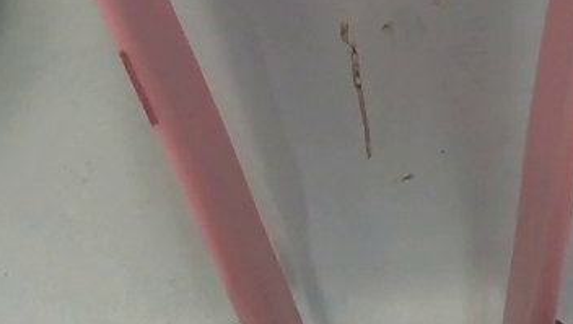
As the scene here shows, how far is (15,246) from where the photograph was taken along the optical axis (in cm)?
15.4

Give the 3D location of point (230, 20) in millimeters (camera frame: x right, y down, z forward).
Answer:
(-10, -26, 137)

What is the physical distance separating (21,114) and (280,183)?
5.1 cm

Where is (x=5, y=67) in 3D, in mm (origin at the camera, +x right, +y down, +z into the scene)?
(-52, -17, 145)

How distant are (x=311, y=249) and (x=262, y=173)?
0.74 inches

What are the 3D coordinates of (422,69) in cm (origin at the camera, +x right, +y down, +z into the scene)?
(2.6, -1.8, 13.4)

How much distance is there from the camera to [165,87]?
0.140 metres

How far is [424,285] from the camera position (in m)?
0.144

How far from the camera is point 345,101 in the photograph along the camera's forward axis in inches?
5.42

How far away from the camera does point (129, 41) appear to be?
139 millimetres

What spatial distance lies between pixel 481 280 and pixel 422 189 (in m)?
0.024

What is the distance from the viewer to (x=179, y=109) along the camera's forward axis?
0.141 meters

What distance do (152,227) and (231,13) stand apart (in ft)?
0.151

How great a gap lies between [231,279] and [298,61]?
0.148 feet

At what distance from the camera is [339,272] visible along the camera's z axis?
14.6 centimetres

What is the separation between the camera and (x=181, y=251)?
150 millimetres

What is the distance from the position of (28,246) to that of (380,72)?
81 mm

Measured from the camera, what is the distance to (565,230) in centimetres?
13.7
